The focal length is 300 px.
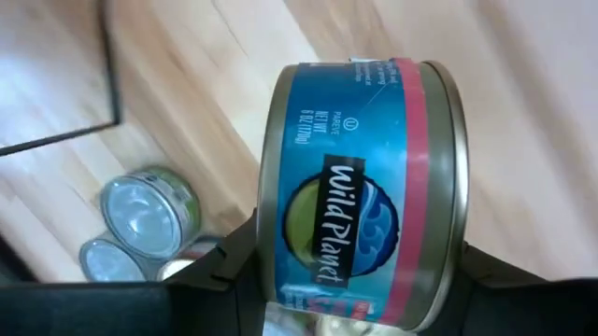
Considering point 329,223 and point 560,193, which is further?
point 560,193

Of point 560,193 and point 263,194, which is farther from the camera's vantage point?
point 560,193

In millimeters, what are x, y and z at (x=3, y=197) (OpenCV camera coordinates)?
(-366, 32, 367)

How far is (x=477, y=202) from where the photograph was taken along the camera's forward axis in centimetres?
20.2

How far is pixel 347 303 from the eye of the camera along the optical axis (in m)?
0.073

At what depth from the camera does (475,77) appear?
17.7cm

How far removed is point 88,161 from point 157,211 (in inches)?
4.54

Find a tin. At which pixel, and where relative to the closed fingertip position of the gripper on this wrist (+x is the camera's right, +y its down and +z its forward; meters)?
(360, 190), offset (0.002, -0.015, -0.044)

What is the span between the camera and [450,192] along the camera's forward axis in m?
0.063

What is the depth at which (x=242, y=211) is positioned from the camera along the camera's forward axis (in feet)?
0.865

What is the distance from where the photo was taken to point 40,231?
0.370 metres

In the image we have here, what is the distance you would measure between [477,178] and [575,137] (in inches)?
2.14

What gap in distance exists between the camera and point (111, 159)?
28.9 cm

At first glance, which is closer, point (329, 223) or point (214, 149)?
point (329, 223)

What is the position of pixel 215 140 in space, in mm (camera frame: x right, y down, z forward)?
(-70, -25, 246)

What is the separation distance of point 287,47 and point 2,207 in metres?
0.425

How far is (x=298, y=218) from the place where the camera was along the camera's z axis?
68 millimetres

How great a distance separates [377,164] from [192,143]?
8.64 inches
